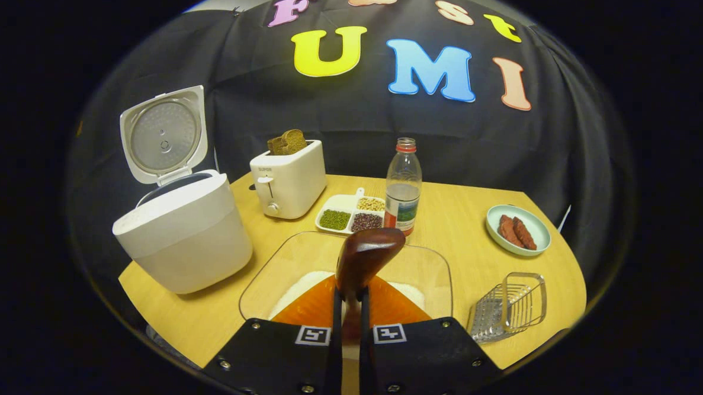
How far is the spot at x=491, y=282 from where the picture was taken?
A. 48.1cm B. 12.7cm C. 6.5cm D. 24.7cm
D
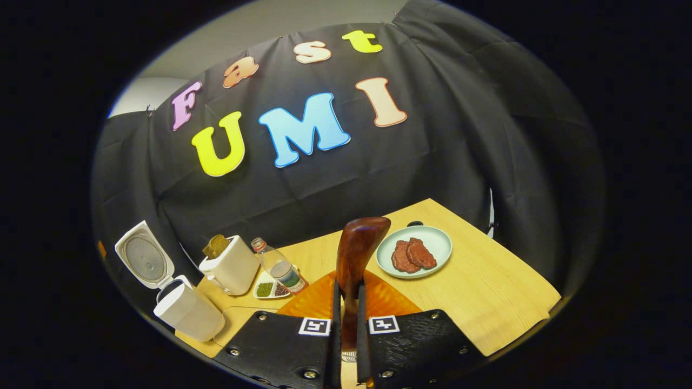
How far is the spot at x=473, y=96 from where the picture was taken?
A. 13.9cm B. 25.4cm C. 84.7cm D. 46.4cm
D
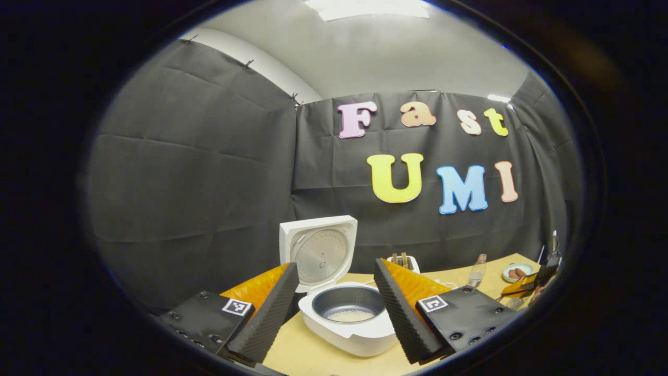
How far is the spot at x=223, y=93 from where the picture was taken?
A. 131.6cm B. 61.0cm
B
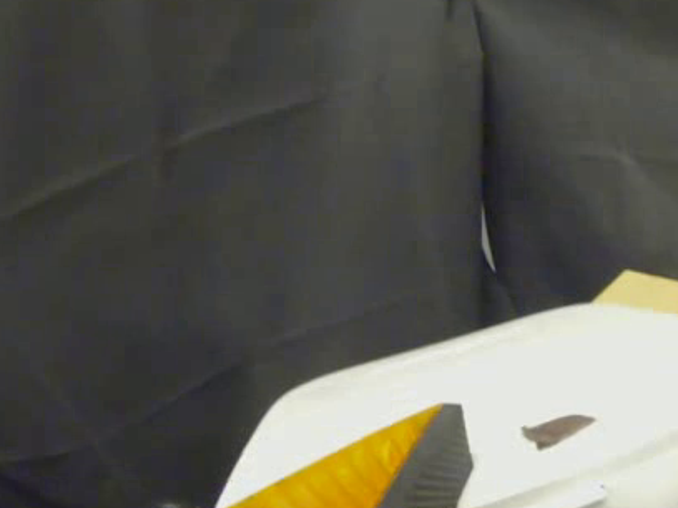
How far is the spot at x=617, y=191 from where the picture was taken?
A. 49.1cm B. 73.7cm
B
